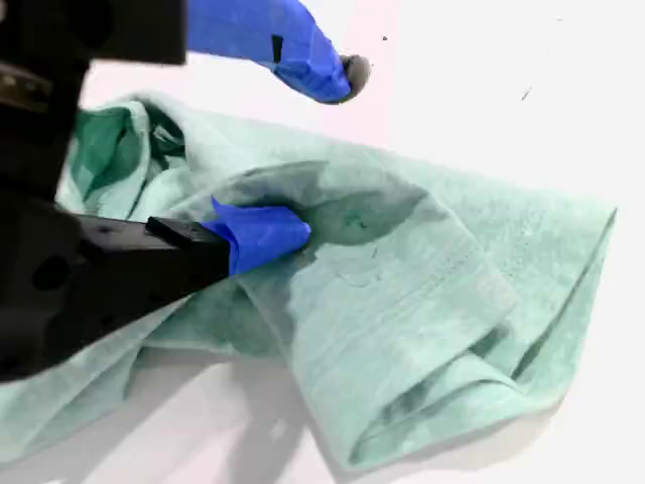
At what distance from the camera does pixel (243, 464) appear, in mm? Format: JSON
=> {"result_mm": 142}
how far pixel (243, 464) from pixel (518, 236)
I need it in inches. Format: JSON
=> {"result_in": 4.8}
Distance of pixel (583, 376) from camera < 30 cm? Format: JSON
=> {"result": true}
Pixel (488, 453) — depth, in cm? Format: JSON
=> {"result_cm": 12.9}
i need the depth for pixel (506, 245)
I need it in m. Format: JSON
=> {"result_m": 0.148}
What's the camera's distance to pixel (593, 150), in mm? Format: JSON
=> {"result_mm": 181}
